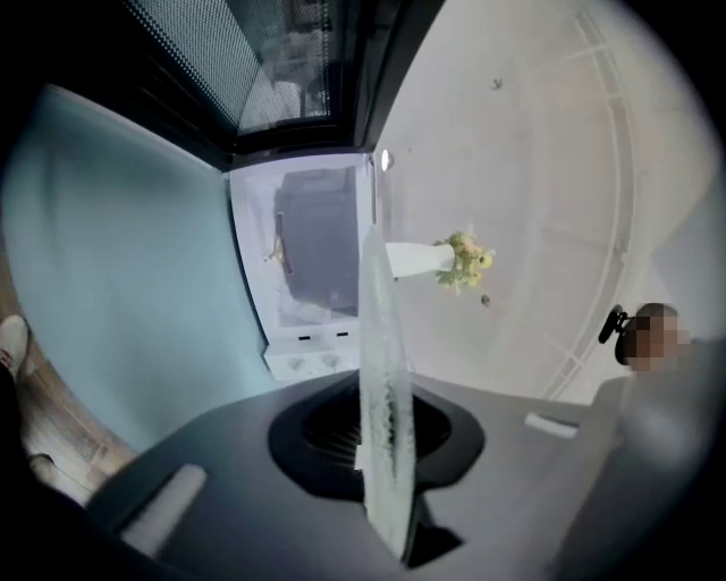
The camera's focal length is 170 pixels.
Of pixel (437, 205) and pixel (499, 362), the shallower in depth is pixel (499, 362).
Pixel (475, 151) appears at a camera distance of 213 cm.
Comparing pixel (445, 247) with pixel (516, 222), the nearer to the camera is pixel (445, 247).
